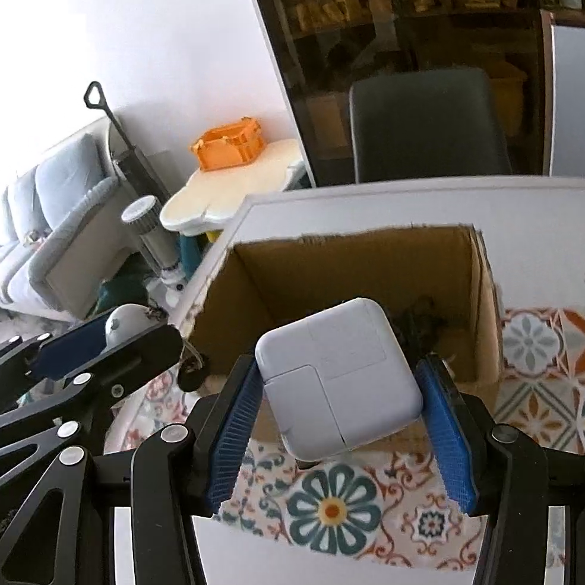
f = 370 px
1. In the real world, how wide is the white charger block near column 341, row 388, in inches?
1.6 in.
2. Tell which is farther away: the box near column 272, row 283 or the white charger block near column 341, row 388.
The box.
